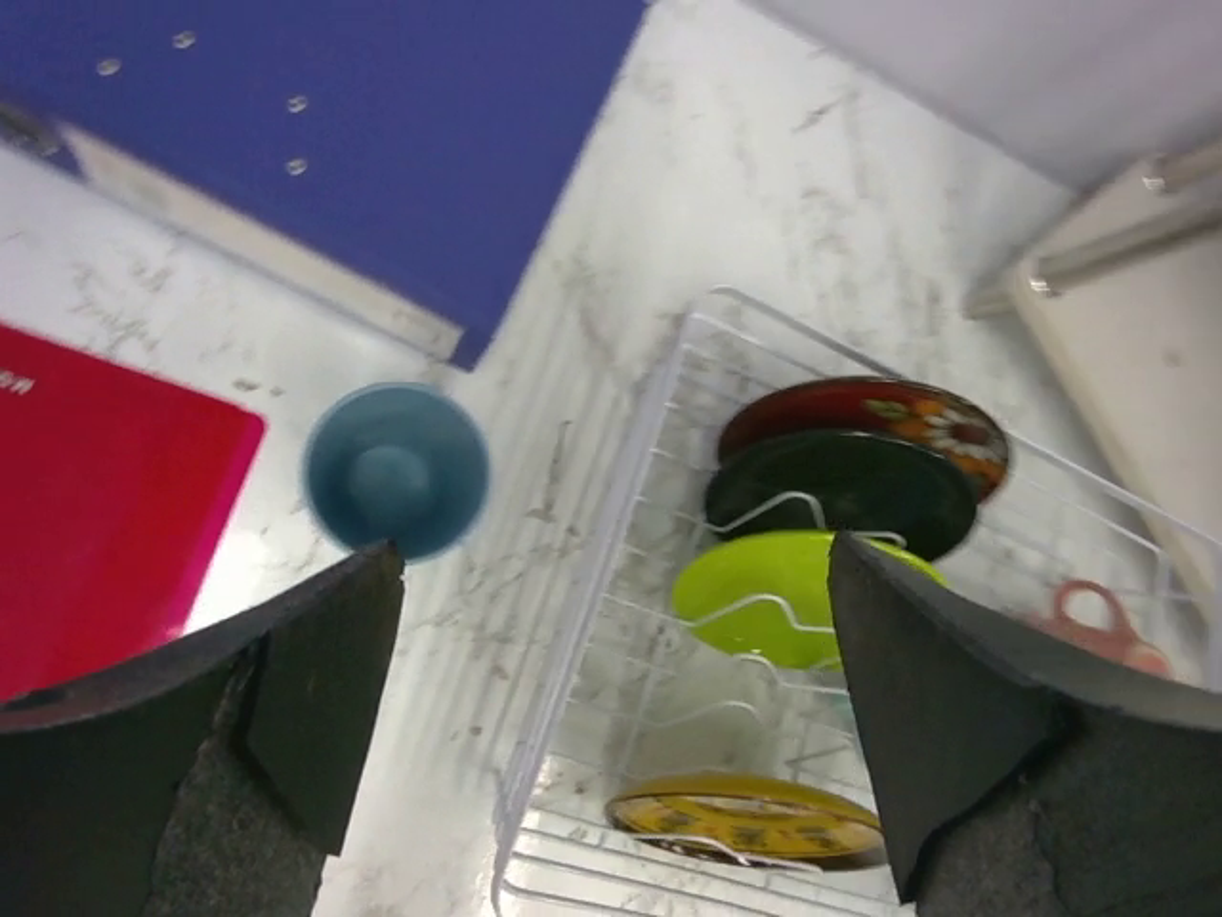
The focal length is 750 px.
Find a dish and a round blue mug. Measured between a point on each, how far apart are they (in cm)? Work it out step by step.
Dish: pixel (875, 482), depth ≈ 40.1 cm
Round blue mug: pixel (396, 457), depth ≈ 41.4 cm
Gap across the image ≈ 26.1 cm
Depth gap = 41.4 - 40.1 = 1.3 cm
Straight-line distance = √(gap across the image² + depth gap²) = √(26.1² + 1.3²) = 26.1 cm
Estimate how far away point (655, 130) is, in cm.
49.4
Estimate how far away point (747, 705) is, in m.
0.472
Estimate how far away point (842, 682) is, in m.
0.512
